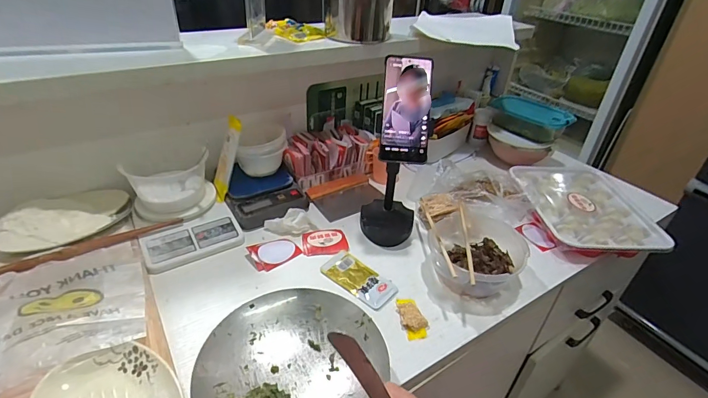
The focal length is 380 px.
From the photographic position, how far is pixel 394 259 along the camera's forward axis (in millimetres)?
658

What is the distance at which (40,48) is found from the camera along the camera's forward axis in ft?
2.010

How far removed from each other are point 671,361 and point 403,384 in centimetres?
154.8

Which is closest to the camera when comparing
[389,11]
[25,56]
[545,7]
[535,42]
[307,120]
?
[25,56]

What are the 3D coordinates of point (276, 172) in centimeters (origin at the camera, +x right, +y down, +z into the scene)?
(-16.3, -5.6, 80.3)

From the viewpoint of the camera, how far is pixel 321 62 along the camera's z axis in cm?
74.5

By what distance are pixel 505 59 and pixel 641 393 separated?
1340 mm

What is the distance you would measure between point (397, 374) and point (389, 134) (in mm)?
333

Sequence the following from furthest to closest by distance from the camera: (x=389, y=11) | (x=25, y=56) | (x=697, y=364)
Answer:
(x=697, y=364)
(x=389, y=11)
(x=25, y=56)

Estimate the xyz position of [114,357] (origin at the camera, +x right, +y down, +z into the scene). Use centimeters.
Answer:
(-28.3, 18.8, 45.2)

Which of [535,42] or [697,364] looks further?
[535,42]

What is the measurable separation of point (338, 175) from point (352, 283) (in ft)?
0.995

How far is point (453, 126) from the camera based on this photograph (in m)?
0.931

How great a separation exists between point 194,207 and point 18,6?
39.1cm

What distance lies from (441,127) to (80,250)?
0.753 m

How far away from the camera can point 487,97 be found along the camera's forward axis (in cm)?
103.8

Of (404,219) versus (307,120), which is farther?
(307,120)

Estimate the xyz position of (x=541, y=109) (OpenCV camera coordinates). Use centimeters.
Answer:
(44.8, -21.6, 91.6)

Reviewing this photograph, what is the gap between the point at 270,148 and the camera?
2.551 feet

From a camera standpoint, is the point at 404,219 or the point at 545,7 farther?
the point at 545,7

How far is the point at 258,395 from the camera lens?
438 millimetres

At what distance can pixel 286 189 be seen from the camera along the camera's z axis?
78.2 centimetres

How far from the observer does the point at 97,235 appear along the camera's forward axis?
0.641 metres
